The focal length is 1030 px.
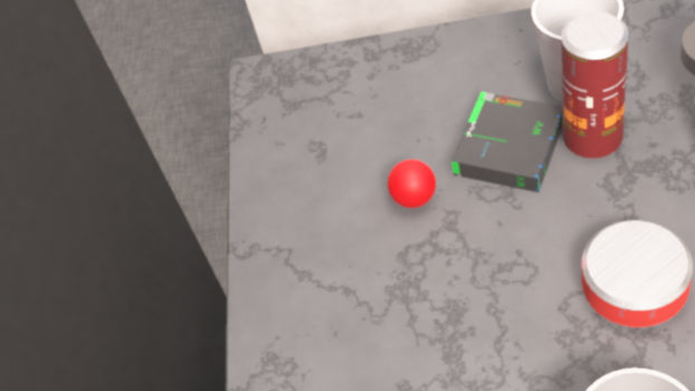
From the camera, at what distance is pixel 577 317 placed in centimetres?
82.3

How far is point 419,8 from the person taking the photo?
1.329m

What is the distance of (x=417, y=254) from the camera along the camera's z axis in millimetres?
887

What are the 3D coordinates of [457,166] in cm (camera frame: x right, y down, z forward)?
(9.8, -2.6, 91.9)

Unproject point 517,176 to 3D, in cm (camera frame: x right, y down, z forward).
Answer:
(14.8, -1.7, 89.6)

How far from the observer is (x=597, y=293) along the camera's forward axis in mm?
797

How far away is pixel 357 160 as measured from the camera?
964mm

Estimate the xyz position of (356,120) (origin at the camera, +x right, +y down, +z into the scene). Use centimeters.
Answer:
(0.9, -7.2, 99.5)

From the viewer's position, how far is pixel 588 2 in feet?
3.064

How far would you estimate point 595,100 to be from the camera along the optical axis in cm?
85.1

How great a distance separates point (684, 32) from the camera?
3.160 feet

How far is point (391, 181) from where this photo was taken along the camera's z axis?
89.7 cm
